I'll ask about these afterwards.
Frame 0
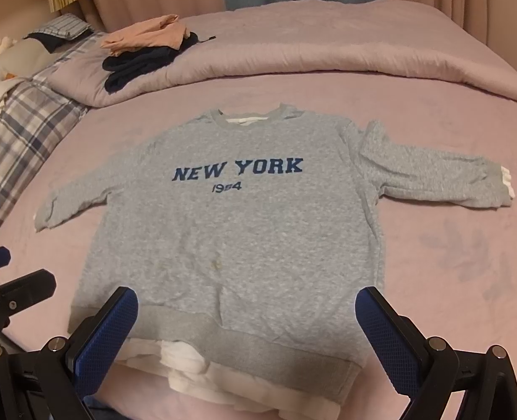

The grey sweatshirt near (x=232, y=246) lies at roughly thirty-one centimetres from the camera.
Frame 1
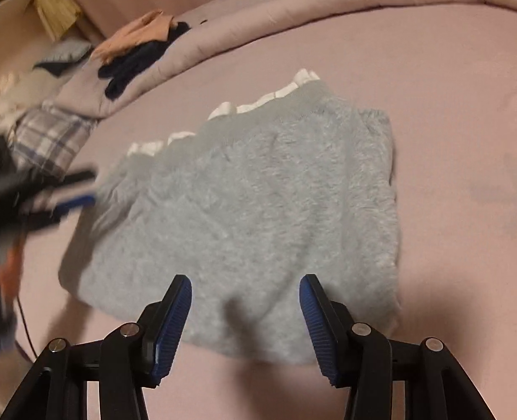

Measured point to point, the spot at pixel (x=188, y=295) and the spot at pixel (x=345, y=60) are thirty-four centimetres apart.
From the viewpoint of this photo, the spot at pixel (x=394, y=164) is seventeen centimetres away.
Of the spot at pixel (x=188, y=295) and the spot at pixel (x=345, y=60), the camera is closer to the spot at pixel (x=188, y=295).
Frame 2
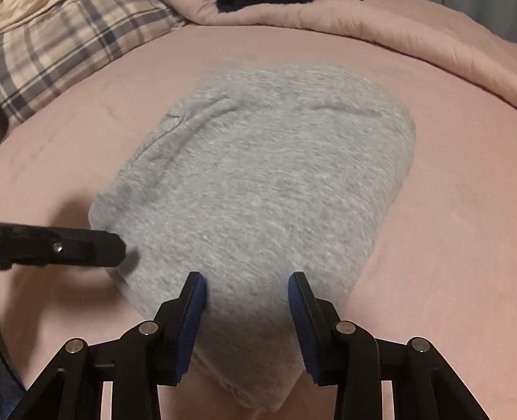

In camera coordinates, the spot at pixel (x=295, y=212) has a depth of fourteen centimetres.
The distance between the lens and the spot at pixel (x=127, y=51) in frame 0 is fifty-nine centimetres.
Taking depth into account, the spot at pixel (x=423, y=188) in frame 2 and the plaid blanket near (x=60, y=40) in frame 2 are sixty-nine centimetres apart.
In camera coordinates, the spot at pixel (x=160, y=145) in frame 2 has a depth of seventeen centimetres.
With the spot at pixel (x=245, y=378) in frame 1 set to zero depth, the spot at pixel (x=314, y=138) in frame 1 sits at eight centimetres.
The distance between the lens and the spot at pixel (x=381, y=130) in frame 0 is forty centimetres.
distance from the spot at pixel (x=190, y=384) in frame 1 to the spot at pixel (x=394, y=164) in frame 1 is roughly twenty-two centimetres
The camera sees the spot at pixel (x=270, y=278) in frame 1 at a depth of sixteen centimetres.
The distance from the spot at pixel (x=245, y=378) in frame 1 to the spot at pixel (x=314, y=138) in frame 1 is nineteen centimetres.
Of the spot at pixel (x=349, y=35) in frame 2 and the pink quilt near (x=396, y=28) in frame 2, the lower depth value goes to the pink quilt near (x=396, y=28) in frame 2.
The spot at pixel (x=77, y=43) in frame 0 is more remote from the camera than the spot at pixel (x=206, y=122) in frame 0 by thirty-one centimetres.
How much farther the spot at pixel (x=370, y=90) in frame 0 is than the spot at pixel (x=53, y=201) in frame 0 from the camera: nine centimetres.
